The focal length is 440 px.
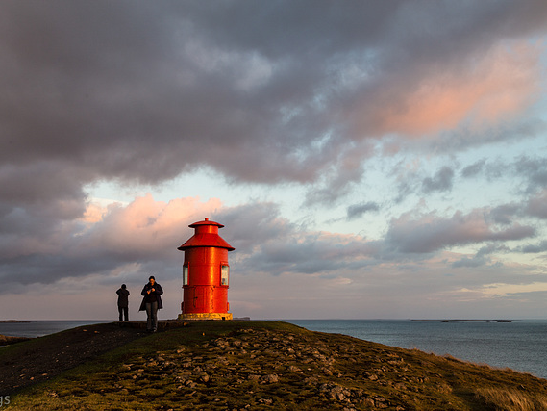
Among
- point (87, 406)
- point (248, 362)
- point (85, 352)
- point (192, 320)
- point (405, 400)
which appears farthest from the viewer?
point (192, 320)

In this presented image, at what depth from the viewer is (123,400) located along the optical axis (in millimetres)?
11215

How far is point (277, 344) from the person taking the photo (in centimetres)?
1799

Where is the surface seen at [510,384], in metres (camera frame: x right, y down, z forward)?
(10.32, 7.80, 18.89)

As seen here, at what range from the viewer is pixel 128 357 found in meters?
15.5

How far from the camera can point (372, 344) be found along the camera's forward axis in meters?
23.1

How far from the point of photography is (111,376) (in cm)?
1332

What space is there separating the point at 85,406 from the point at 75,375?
327cm

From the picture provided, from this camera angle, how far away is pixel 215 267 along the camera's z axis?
29.6 metres

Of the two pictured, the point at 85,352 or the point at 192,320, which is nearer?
the point at 85,352

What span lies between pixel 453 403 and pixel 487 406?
1.18 m

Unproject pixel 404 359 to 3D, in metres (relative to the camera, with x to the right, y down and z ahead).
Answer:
(5.82, 6.87, 19.42)

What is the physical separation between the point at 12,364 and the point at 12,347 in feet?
13.3

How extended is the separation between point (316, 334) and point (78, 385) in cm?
1359

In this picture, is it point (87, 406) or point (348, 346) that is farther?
point (348, 346)

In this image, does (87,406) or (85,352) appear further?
(85,352)

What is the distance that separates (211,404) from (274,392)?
1.98 m

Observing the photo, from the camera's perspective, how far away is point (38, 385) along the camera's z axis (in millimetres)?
12658

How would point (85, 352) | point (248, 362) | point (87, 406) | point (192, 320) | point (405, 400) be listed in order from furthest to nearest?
point (192, 320)
point (85, 352)
point (248, 362)
point (405, 400)
point (87, 406)

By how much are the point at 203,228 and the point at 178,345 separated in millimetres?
14015

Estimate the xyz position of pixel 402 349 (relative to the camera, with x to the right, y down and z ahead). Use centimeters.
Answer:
(695, 782, 2357)

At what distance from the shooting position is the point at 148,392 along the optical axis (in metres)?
11.9

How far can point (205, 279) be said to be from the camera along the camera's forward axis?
29.2m
